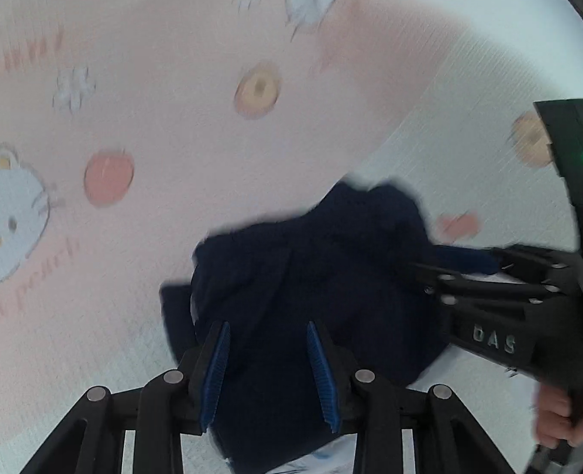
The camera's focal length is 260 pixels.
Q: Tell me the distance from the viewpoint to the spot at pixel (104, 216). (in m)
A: 0.242 meters
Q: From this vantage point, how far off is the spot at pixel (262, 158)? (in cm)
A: 29.2 centimeters
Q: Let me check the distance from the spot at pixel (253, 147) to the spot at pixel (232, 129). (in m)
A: 0.033 meters
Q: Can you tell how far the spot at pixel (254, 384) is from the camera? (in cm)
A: 11.1 centimeters
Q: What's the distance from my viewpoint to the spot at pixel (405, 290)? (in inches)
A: 6.3 inches
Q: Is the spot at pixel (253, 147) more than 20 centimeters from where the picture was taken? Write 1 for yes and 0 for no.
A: 1
